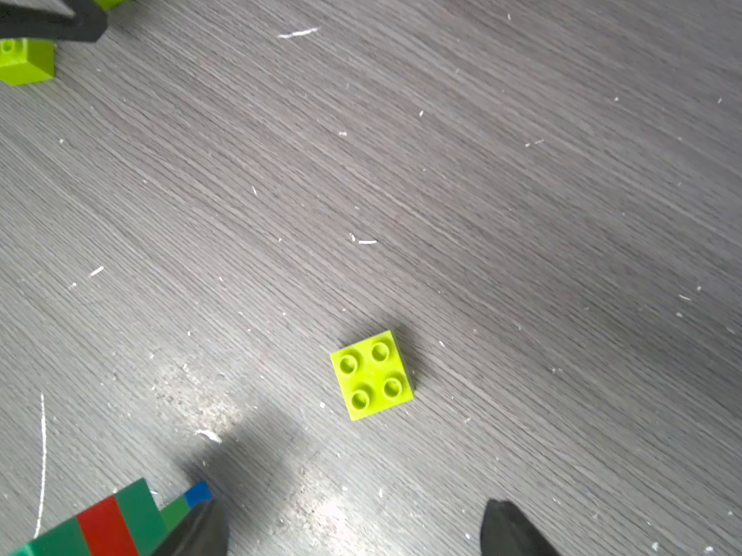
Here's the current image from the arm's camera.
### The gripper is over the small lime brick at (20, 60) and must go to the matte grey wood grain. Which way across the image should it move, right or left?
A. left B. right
B.

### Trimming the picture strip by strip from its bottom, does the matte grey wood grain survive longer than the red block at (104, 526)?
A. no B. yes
B.

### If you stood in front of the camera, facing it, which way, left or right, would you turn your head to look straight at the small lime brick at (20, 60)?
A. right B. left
A.

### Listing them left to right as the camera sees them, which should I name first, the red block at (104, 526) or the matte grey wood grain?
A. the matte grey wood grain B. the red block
B.

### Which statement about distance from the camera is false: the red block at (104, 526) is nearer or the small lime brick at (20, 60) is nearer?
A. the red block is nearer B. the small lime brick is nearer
B.

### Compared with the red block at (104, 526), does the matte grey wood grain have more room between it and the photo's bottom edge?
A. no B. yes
B.

